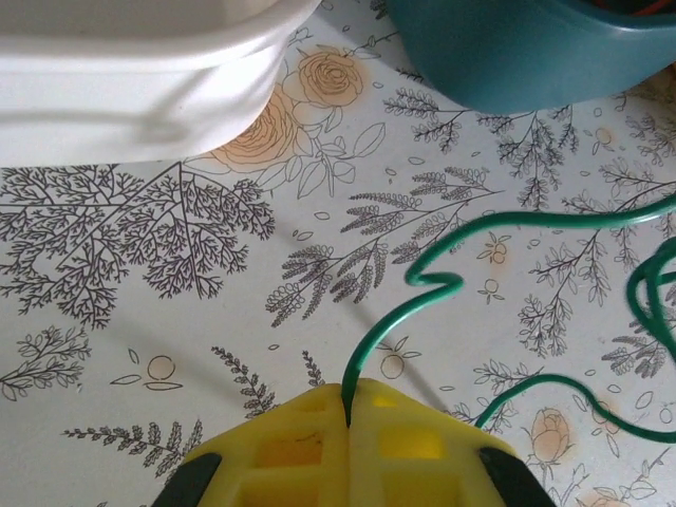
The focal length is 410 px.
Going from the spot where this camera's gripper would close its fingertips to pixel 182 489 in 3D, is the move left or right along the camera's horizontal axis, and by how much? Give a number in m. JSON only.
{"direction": "left", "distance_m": 0.023}

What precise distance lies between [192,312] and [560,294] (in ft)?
0.464

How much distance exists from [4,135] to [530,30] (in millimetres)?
147

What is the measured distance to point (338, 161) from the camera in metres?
0.157

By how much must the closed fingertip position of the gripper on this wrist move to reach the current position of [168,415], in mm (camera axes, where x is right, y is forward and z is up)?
(-52, 24, -12)

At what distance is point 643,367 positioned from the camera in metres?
0.168

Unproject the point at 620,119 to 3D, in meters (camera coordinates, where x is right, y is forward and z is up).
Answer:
(0.143, 0.208, 0.069)

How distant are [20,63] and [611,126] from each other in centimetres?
23.6

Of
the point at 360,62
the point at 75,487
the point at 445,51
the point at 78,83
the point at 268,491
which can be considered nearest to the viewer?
the point at 268,491

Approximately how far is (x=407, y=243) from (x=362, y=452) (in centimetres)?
10.1

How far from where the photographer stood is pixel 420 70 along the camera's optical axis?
0.169 meters

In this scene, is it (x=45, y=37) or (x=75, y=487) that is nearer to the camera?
(x=45, y=37)

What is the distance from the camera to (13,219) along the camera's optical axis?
12.1 centimetres

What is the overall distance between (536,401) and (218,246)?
0.417 feet

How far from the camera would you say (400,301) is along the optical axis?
14.7 cm

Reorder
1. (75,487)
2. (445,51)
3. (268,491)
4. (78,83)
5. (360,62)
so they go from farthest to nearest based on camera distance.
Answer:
1. (360,62)
2. (445,51)
3. (75,487)
4. (78,83)
5. (268,491)

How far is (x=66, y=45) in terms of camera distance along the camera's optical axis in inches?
2.85

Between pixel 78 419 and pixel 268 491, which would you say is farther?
pixel 78 419

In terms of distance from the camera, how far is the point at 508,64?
0.142 m

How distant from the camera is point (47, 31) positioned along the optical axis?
0.454 ft

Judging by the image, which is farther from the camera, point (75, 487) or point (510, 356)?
point (510, 356)

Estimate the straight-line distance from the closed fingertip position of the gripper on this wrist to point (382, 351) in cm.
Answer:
4.9

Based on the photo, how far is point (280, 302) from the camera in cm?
13.6

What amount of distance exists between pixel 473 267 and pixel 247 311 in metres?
0.087

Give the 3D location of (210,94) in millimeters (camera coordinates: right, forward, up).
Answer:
(-33, 102, 40)

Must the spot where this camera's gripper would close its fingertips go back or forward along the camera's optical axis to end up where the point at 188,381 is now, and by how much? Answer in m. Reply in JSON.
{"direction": "forward", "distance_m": 0.028}

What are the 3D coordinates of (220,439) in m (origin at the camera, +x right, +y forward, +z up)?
(-0.020, 0.068, -0.031)
